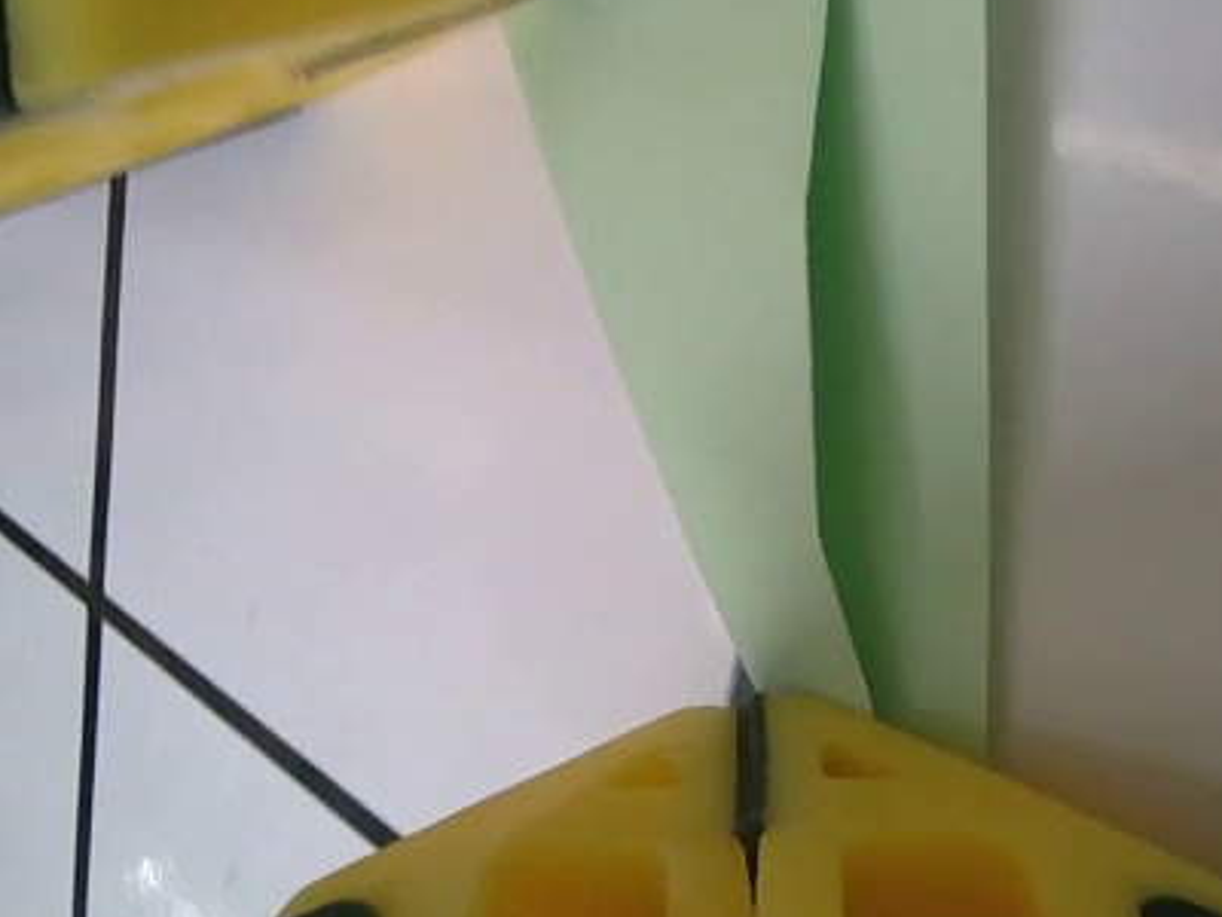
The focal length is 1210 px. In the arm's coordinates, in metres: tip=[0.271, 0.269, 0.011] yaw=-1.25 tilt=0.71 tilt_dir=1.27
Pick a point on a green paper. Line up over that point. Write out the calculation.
Green paper: pixel (902, 111)
Spot straight below the gripper: (786, 756)
Gap right in the image ~ 0.013 m
Gap up in the image ~ 0.049 m
Image right, in the arm's axes = (cos(yaw), sin(yaw)) = (cos(-1.25), sin(-1.25)) = (0.315, -0.949)
Image up, in the arm's axes = (-sin(yaw), cos(yaw)) = (0.949, 0.315)
Move = gap right * image right + gap up * image up = 0.013 * (0.315, -0.949) + 0.049 * (0.949, 0.315) = (0.051, 0.003) m
New position = tip + move = (0.271, 0.269) + (0.051, 0.003) = (0.322, 0.272) m
Length of the move = sqrt(0.051**2 + 0.003**2) = 0.051 m
Lined up already (within 0.02 m)? 0.051 >= 0.02, so no
